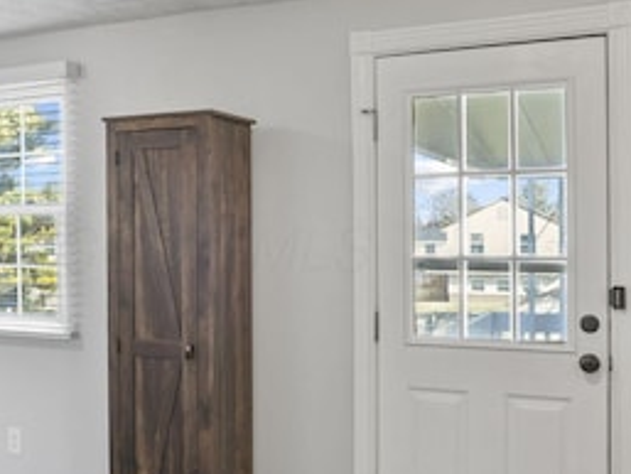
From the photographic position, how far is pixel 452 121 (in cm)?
329

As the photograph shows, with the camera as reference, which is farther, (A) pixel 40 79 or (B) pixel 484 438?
(A) pixel 40 79

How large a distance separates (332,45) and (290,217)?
0.68 meters

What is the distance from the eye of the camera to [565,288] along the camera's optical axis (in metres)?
3.16

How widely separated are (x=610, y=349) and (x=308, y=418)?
1.13 meters

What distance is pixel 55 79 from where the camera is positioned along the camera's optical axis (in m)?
3.91

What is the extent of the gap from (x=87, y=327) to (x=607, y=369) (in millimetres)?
2158

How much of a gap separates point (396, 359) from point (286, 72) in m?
1.20

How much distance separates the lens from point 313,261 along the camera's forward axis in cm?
348

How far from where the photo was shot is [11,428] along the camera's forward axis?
4.07 metres

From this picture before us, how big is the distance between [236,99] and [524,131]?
113 cm

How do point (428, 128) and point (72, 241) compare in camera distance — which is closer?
point (428, 128)

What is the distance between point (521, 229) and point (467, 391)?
2.01ft

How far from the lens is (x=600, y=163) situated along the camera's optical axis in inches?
122

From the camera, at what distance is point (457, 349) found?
10.8ft

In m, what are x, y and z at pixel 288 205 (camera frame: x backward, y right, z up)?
(-3.51, -0.11, 0.13)

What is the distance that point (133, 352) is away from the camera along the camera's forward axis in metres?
3.32

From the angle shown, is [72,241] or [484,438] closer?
[484,438]

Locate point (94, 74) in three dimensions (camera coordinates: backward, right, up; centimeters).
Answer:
(-388, -99, 72)

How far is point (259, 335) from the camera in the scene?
11.6ft

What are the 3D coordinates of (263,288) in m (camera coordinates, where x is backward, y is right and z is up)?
(-3.54, -0.21, -0.21)
